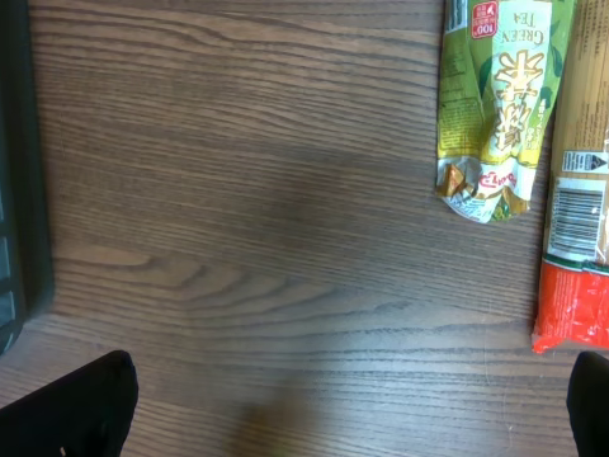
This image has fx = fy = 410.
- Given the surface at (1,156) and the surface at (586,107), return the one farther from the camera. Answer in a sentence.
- Between the surface at (1,156) and the surface at (586,107), the greater distance from the camera belongs to the surface at (1,156).
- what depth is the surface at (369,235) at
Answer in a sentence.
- The camera sees the surface at (369,235) at a depth of 10.4 in.
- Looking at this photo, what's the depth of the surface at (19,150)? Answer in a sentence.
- From where the picture was taken, the surface at (19,150) is about 11.1 in away.
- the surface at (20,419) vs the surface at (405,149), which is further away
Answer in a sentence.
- Of the surface at (20,419) and the surface at (405,149), the one farther from the camera is the surface at (405,149).
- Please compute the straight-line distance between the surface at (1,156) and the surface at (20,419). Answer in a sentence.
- Going straight from the surface at (1,156) to the surface at (20,419) covers 9.6 in.
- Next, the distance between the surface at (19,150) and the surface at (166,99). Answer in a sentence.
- The Euclidean distance from the surface at (19,150) to the surface at (166,99) measures 3.9 in.
